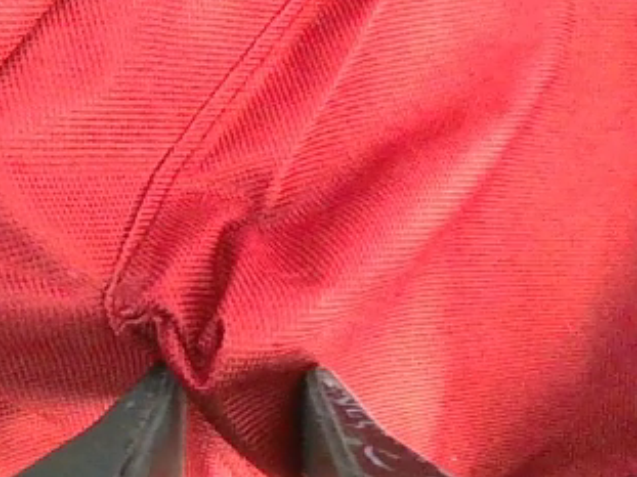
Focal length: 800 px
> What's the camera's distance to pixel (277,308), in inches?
Somewhere near 5.7 inches.
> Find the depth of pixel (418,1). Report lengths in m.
0.163 meters or so.
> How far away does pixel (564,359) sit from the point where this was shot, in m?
The camera is 0.200 meters from pixel (564,359).
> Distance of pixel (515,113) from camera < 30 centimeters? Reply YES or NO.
YES
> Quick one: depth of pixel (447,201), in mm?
Approximately 170 millimeters.
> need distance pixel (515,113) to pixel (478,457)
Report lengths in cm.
approx 7.9 centimeters
